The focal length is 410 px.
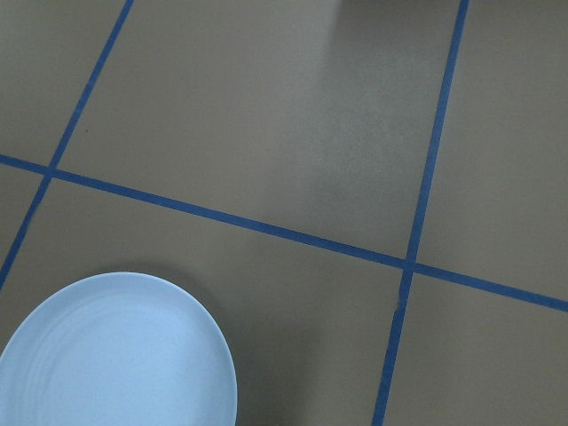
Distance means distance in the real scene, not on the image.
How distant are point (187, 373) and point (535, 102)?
0.465 metres

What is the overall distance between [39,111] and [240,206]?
0.269 m

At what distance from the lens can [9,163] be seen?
465mm

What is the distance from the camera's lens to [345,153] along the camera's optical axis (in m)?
0.447

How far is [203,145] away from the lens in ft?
1.506

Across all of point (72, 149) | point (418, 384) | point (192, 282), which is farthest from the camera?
point (72, 149)

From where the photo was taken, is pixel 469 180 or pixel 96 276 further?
pixel 469 180

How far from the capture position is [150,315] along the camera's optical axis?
1.339ft

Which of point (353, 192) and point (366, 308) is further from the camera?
point (353, 192)

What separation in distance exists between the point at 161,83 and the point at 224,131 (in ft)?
0.332

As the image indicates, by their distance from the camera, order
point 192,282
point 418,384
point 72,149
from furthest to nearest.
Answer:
point 72,149
point 192,282
point 418,384

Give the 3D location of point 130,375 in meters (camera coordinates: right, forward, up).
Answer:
(-0.149, 0.395, -0.158)

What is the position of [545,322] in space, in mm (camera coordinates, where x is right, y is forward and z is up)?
(248, 390, -106)

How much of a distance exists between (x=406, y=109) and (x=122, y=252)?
1.129 ft

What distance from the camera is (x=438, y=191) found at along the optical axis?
0.431 m

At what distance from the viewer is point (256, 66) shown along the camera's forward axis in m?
0.482

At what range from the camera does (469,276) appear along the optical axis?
0.406m

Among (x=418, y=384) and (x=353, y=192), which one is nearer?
(x=418, y=384)

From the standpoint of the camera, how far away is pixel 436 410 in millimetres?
376

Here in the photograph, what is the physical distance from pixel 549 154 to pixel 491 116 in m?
0.072

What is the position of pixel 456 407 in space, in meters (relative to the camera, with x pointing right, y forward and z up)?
(0.157, 0.376, -0.180)

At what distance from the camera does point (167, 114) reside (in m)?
0.471
